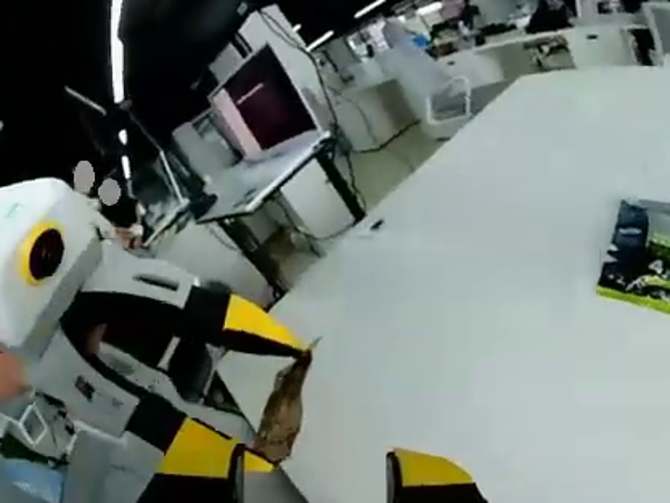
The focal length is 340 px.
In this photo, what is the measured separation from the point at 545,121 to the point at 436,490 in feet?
2.221

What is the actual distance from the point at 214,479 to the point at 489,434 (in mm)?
192

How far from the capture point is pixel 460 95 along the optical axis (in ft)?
5.556

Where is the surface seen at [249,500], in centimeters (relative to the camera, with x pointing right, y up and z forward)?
(-7.1, -21.3, 22.8)

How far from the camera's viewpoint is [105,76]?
257.9 centimetres

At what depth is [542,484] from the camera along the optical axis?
0.139 metres

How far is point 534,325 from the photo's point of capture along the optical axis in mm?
239

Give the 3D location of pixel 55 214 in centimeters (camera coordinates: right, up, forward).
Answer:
(-10.9, 1.9, 10.0)

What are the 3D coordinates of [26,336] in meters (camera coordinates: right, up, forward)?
(-0.127, -0.030, 0.093)

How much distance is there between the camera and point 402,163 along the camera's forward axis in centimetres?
290.1

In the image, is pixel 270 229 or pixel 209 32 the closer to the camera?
pixel 209 32

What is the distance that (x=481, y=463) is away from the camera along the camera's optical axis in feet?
0.573

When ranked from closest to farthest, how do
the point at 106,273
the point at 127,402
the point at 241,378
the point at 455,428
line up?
the point at 127,402 → the point at 106,273 → the point at 455,428 → the point at 241,378

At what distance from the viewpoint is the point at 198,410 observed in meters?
0.336

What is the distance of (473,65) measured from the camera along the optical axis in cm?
207.6

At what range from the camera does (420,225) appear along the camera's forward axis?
0.461m

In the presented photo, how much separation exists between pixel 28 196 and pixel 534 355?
0.316 metres

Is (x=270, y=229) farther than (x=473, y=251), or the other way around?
(x=270, y=229)

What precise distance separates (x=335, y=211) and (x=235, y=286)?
0.752 m

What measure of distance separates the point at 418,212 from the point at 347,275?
0.146 metres

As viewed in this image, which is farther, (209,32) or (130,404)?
(209,32)

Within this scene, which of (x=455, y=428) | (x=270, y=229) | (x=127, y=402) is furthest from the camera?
(x=270, y=229)

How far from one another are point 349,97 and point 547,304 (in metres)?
3.475
